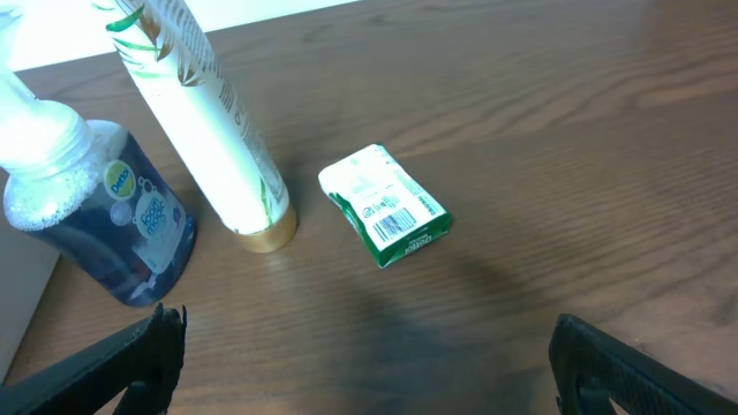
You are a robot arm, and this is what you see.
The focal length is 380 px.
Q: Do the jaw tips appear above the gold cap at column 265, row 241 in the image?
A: no
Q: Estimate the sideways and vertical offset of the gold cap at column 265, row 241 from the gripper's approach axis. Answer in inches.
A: left: 2.8 inches; down: 2.3 inches
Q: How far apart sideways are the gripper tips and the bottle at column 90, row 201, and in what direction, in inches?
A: left: 5.8 inches
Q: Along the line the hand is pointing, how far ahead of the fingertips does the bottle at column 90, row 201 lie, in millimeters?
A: 108 millimeters
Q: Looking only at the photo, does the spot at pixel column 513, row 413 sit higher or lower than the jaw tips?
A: lower
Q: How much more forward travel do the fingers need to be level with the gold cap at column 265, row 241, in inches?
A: 6.0 inches
